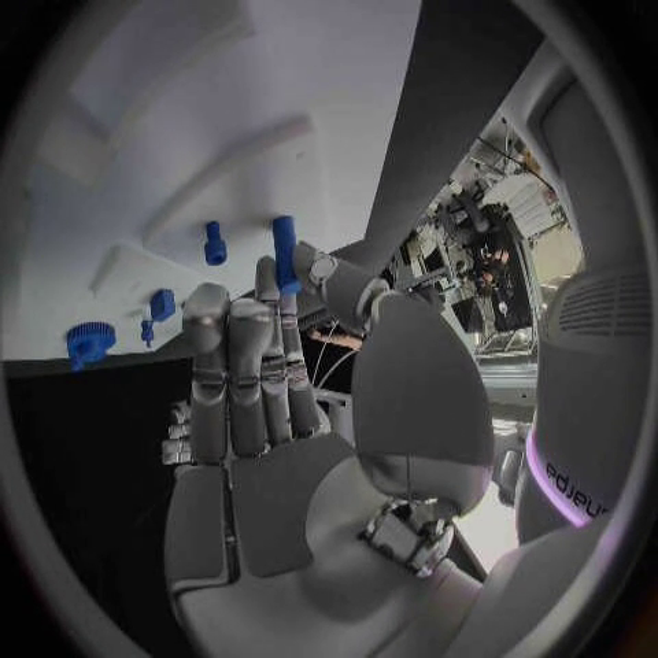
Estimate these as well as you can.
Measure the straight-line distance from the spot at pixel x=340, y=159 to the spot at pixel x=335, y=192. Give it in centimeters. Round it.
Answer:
About 3 centimeters
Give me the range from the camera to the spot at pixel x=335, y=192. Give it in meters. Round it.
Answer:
About 0.13 meters
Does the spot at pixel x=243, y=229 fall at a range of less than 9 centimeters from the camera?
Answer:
Nope
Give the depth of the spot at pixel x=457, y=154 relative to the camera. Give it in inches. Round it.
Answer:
About 4 inches
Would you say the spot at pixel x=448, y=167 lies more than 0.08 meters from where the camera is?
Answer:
Yep
